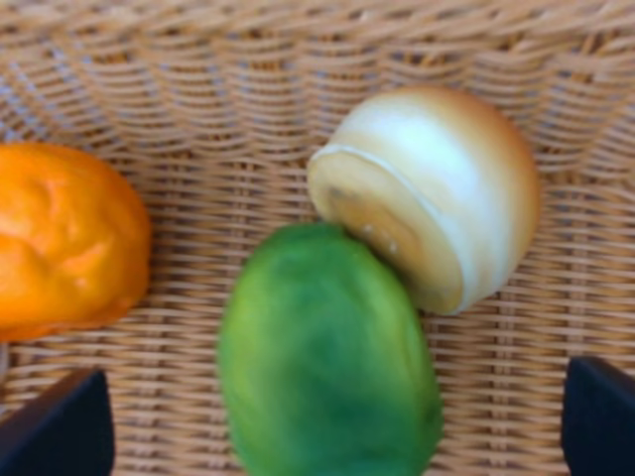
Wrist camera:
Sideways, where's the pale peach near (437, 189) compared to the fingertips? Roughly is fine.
right: 0.03m
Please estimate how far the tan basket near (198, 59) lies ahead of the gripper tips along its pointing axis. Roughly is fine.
approx. 0.10m
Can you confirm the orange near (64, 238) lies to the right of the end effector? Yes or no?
no
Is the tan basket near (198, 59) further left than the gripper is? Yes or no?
yes
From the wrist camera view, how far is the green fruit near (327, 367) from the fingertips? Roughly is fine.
approx. 0.04m
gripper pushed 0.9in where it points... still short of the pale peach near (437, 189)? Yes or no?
yes
